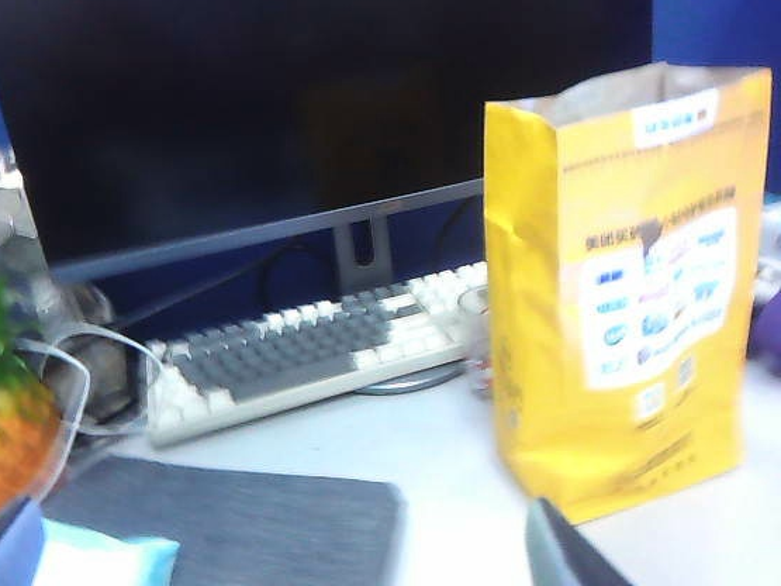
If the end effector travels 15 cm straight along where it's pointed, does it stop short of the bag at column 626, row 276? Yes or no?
Yes.
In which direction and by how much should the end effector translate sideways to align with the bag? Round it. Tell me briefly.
Maybe 17 cm right.
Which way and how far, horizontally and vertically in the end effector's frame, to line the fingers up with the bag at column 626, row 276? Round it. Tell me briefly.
Move the gripper 17 cm right and 11 cm down.
